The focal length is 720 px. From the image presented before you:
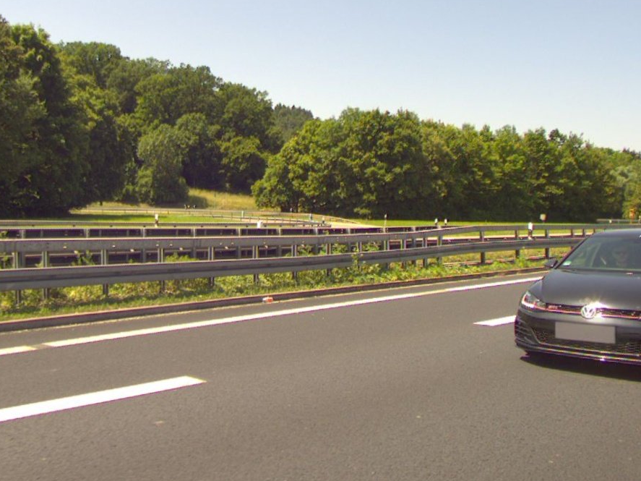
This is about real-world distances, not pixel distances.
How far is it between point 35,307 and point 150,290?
2771 millimetres

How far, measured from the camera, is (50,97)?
50.4m

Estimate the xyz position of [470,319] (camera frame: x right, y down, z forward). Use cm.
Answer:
(222, 116, 1181)

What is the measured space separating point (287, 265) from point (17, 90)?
3448 cm

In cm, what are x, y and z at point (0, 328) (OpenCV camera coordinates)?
(-437, 119, 927)

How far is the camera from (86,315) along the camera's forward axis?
10.5 m

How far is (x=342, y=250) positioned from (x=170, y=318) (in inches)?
338

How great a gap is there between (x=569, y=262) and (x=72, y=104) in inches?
1919

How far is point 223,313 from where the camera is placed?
11.5m

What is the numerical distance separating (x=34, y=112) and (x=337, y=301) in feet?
124

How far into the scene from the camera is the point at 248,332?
9650mm

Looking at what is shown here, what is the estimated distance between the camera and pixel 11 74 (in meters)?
46.6

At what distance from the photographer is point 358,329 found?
34.1 feet

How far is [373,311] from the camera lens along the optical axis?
492 inches

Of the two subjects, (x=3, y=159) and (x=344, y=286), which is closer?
(x=344, y=286)

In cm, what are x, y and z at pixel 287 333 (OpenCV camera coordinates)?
(-46, 120, 980)

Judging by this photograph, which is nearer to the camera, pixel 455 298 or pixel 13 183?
pixel 455 298

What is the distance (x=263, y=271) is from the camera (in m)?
14.6

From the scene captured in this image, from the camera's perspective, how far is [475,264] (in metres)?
23.6

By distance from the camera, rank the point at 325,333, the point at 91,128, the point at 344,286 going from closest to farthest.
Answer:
the point at 325,333 → the point at 344,286 → the point at 91,128

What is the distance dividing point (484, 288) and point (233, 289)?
6167 mm

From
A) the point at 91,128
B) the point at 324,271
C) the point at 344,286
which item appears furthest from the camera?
the point at 91,128

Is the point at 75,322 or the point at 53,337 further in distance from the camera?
the point at 75,322
